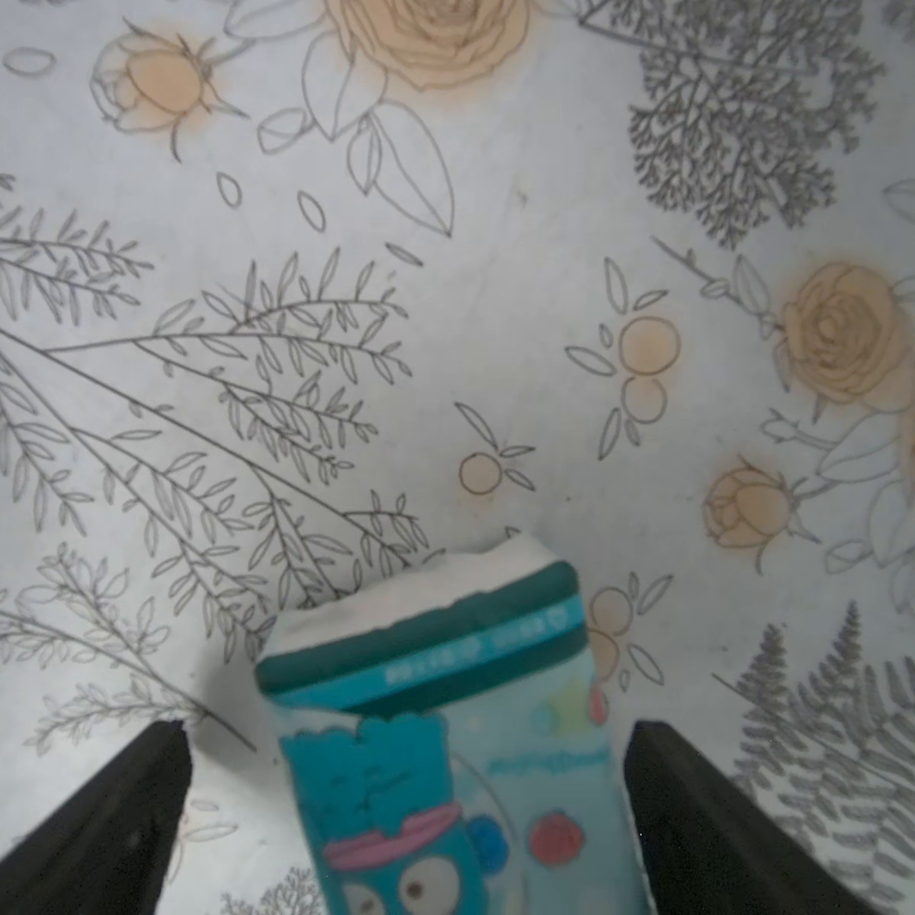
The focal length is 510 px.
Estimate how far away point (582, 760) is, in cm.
8.1
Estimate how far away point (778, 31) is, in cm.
10.2
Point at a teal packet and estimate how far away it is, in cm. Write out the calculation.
Position in the image: (427, 684)
Edge pixels: (294, 792), (606, 719)
Apparent span = √((606 - 294)² + (792 - 719)²) = 320 px
True span ≈ 5.0 cm
Distance from the camera = focal length · true span / apparent span = 510 · 5.0 / 320 = 8.0 cm
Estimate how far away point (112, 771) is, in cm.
7.8
